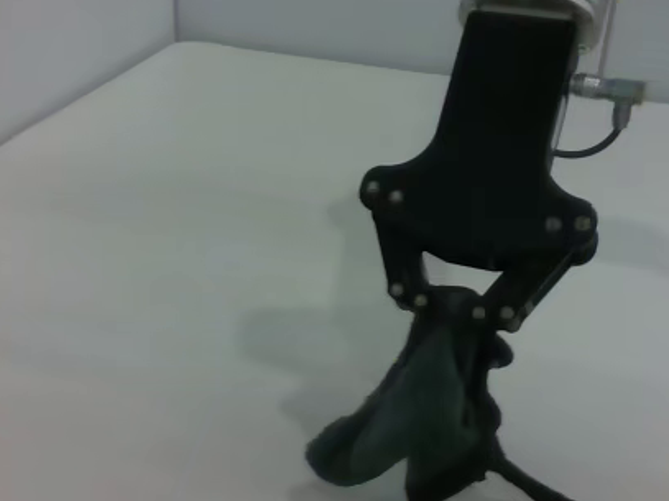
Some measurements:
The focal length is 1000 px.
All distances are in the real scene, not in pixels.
Q: distance between the spot at (434, 431) and the spot at (472, 414)?
1.9 cm
depth of the spot at (416, 482)
38.4 cm
What's the distance to the spot at (434, 431) from the camera position?
36.0 cm
Need to know if the spot at (110, 465) is further from the camera than the spot at (623, 179).
nope
Judge whether the spot at (472, 414) lies more than 24 cm away from the camera.
yep
